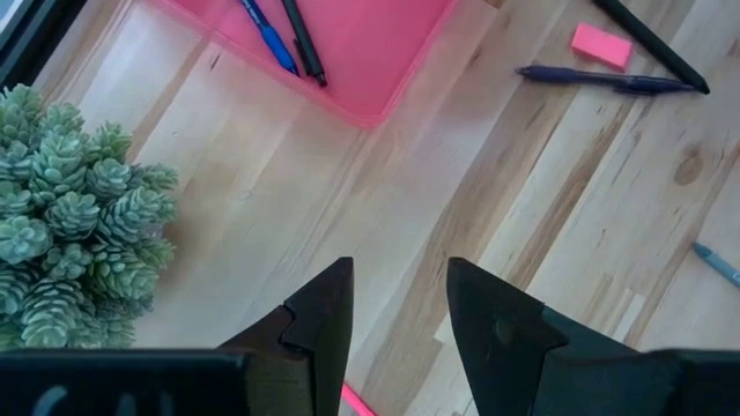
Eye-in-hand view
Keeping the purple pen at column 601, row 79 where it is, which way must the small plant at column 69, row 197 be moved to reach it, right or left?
right
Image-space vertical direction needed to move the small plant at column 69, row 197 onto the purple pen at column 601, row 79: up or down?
up
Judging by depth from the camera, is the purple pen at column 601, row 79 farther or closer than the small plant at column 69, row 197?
farther
